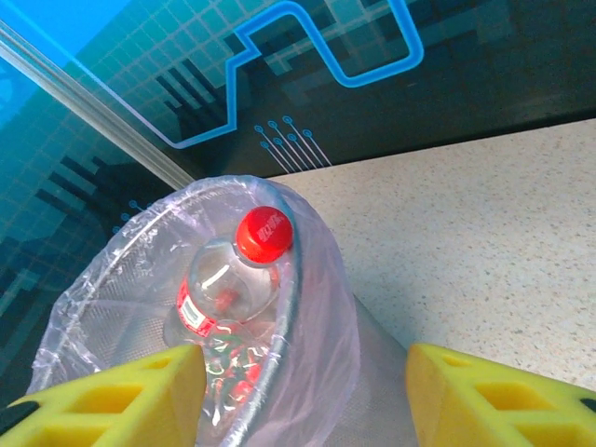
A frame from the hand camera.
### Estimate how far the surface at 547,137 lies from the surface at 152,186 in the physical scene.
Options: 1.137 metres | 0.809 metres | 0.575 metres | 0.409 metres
0.809 metres

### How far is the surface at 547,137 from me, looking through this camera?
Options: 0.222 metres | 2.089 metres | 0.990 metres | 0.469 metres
0.469 metres

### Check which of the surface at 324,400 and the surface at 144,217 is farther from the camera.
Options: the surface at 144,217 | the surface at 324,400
the surface at 144,217

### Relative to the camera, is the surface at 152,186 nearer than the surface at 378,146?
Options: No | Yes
No

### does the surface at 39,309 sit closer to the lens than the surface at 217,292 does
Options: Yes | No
No

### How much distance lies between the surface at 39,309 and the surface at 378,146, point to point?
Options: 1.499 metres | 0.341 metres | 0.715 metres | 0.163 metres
0.715 metres

